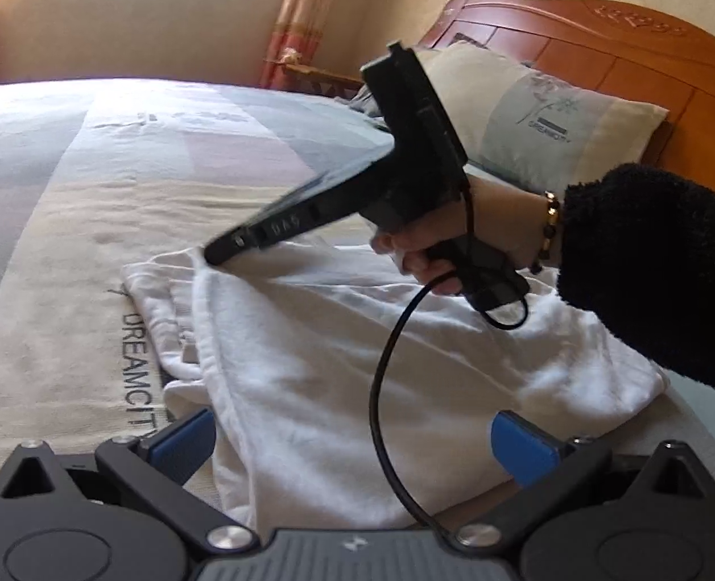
[request] is the camera less than 40 cm away from the spot at (x=145, y=273)
[reply] yes
[request] So which is further, the spot at (x=193, y=160) or the spot at (x=245, y=10)? Tell me briefly.
[reply] Looks like the spot at (x=245, y=10).
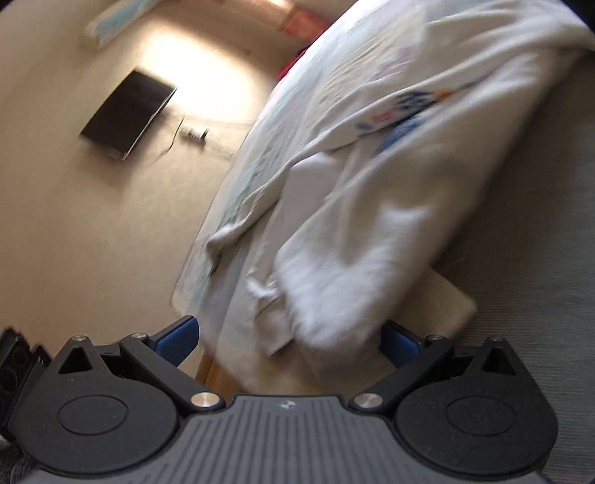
[request] is the camera less than 130 cm away from the spot at (x=210, y=33)
[reply] no
[request] So which is further, the spot at (x=488, y=266) or the spot at (x=163, y=273)? Tell me briefly.
[reply] Looks like the spot at (x=163, y=273).
